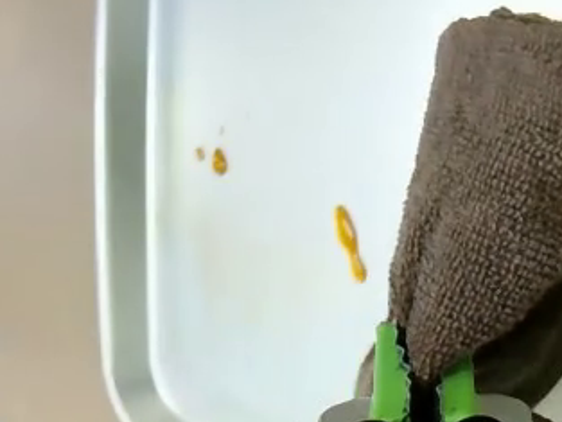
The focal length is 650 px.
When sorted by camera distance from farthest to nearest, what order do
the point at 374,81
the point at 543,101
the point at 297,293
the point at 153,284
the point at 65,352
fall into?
the point at 65,352 → the point at 153,284 → the point at 297,293 → the point at 374,81 → the point at 543,101

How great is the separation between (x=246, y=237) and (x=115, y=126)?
0.101 m

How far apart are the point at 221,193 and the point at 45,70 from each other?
19.4 centimetres

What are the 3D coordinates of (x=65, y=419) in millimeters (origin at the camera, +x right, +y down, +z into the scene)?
(-171, 167, 487)

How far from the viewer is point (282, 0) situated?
28.8 cm

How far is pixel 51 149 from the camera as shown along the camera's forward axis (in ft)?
1.449

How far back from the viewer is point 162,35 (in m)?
0.346

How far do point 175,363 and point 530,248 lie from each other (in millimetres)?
294

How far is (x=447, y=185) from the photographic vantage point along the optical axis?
127mm

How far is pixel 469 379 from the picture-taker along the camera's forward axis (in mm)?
117

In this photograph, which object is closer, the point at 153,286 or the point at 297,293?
the point at 297,293

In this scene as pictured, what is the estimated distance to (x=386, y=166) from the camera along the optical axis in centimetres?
26.4

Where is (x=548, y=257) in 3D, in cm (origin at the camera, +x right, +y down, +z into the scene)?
(5.1, 0.9, 11.8)

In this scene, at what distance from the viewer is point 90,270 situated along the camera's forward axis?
42.3 cm

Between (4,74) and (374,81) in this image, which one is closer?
(374,81)

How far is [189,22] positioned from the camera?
33.1cm

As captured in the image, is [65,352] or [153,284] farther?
[65,352]

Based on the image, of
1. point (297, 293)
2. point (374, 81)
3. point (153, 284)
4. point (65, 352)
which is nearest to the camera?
point (374, 81)

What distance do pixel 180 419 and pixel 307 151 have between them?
0.190m

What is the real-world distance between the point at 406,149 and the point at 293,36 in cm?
7.6

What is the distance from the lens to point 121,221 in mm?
365

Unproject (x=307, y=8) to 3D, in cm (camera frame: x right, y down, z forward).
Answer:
(1.2, -8.9, 28.0)

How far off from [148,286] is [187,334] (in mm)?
39
